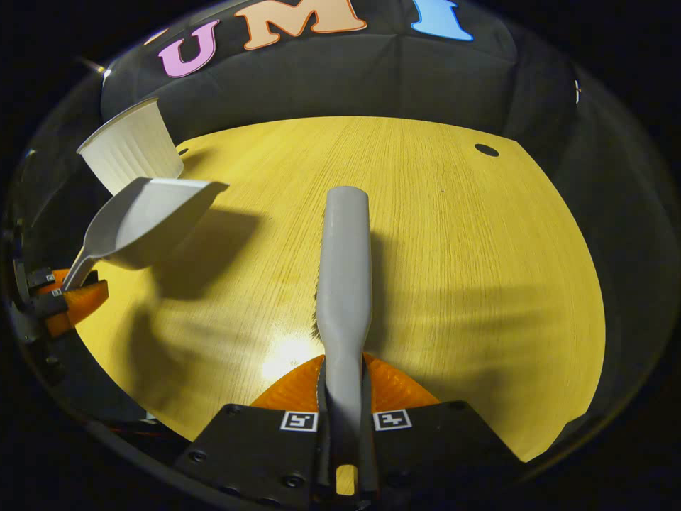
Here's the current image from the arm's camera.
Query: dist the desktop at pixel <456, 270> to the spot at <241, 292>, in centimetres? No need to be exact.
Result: 19 centimetres.
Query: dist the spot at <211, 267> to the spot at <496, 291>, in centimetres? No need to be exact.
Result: 28 centimetres.
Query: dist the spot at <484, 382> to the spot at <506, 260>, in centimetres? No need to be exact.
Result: 13 centimetres.
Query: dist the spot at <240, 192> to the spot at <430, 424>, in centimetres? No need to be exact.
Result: 32 centimetres.
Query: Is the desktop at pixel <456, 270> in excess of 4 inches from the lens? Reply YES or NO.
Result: YES.
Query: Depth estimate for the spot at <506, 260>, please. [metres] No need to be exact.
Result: 0.18 metres.
